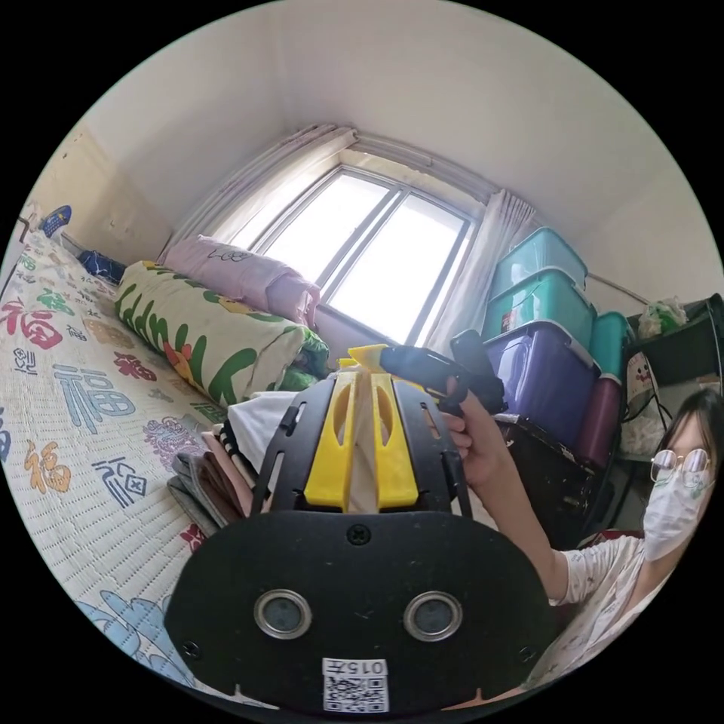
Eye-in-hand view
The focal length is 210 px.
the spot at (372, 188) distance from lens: 60.1 in.
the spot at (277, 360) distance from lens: 17.9 in.
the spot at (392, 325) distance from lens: 54.4 in.
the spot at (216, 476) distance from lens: 6.9 in.
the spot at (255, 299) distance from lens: 22.9 in.
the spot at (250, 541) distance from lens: 1.6 in.
